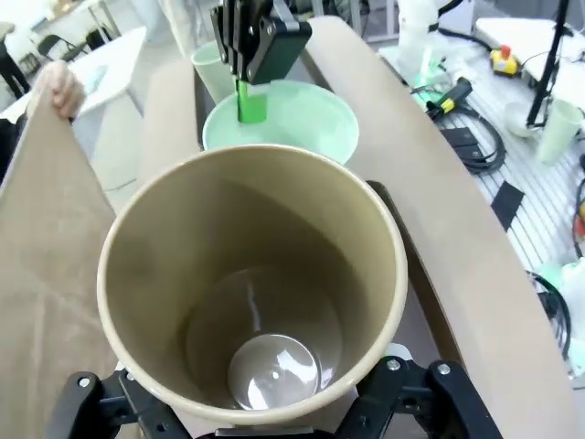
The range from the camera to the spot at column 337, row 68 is 70.4 cm.
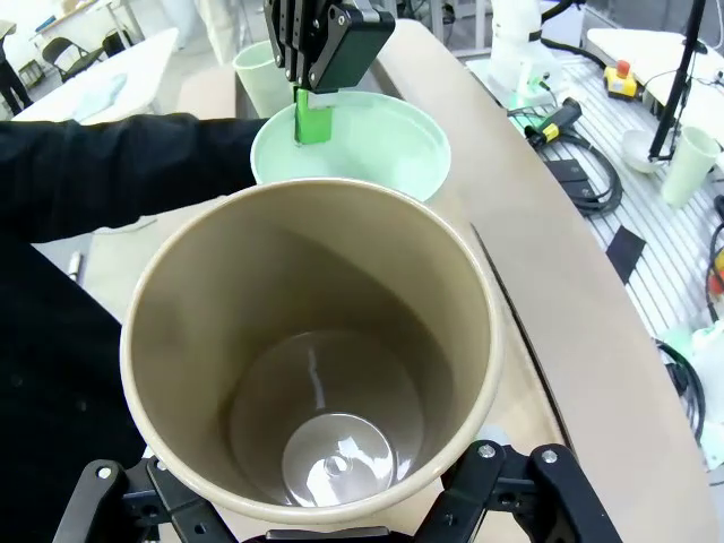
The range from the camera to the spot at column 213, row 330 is 12.9 cm.
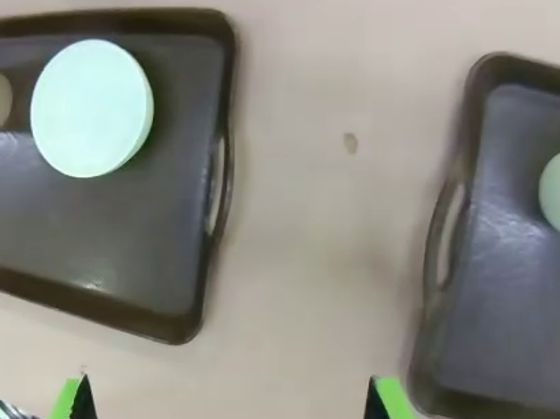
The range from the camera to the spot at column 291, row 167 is 40.1 cm.
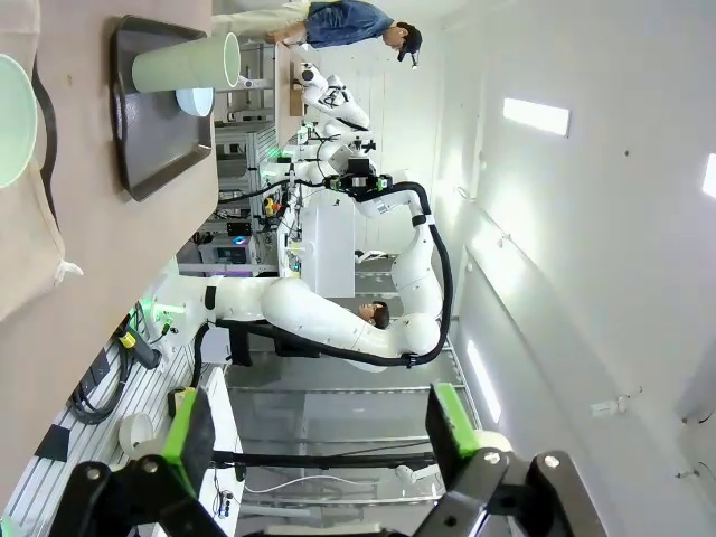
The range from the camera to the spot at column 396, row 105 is 487.5 cm.
